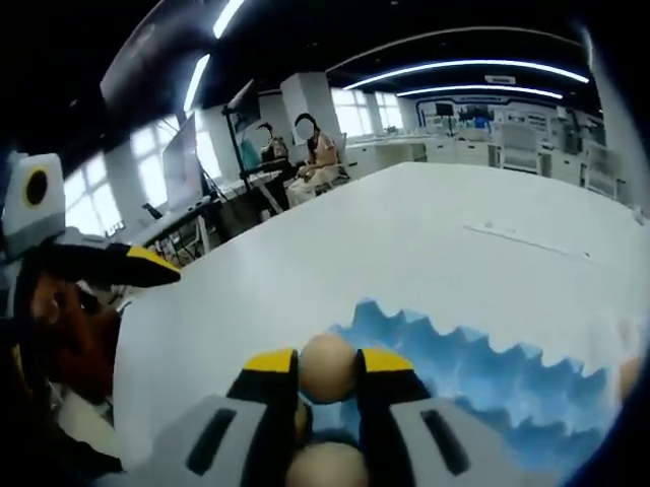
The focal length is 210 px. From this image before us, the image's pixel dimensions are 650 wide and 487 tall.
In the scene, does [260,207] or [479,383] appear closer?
[479,383]

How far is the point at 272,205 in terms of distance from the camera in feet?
6.70

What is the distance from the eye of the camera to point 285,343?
188 mm

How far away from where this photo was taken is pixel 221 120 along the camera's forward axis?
3.35 m

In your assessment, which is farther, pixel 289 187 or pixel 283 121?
pixel 283 121

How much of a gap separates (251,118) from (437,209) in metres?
1.51

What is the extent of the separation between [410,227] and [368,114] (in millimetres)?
6071

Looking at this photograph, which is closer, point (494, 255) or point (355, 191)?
point (494, 255)

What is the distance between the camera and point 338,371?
0.10m

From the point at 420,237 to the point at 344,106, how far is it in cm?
563.7

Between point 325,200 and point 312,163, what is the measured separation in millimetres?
1695

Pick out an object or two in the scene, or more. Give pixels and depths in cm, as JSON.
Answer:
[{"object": "blue egg tray", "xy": [476, 365], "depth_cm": 10.0}]

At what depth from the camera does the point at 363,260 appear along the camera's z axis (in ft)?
0.93

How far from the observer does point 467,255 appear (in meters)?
0.23

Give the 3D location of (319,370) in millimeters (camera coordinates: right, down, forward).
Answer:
(-4, 63, 100)

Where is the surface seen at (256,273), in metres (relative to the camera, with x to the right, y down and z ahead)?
(-0.111, 0.035, 0.319)

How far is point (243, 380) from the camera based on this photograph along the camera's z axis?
68 millimetres

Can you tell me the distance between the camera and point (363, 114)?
490.4cm
